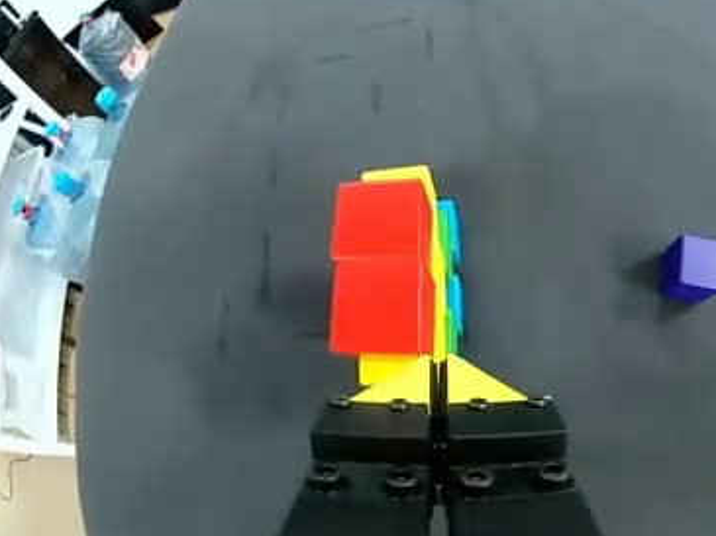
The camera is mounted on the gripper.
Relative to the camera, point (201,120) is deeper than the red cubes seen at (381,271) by 223 mm.
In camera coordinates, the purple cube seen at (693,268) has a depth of 172 mm.
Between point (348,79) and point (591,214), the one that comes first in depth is point (591,214).
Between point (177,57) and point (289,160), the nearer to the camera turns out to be point (289,160).
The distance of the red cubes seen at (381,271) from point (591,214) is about 171 mm.
